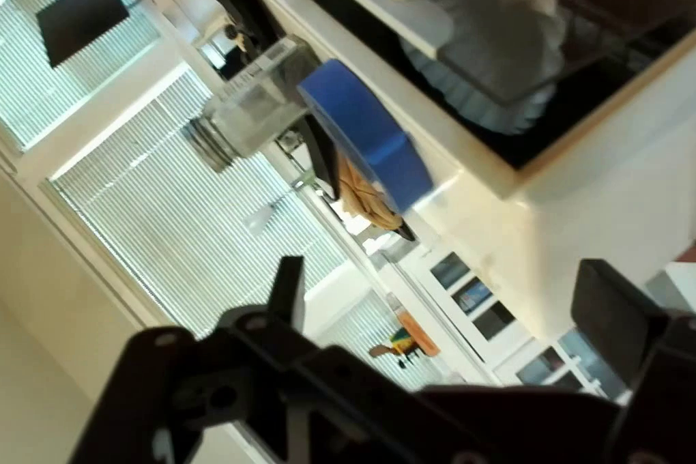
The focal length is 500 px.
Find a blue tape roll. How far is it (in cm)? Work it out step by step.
Location: (370, 138)
Endpoints: (314, 71), (419, 198)
Size in pixels = sqrt((419 - 314)**2 + (198 - 71)**2) = 165 px
Physical size ~ 9.7 cm
Distance from the camera = focal length * physical size / size in pixels = 500 * 9.7 / 165 = 29.4 cm
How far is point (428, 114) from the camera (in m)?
0.25
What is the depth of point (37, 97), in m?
2.30
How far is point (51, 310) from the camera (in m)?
2.36
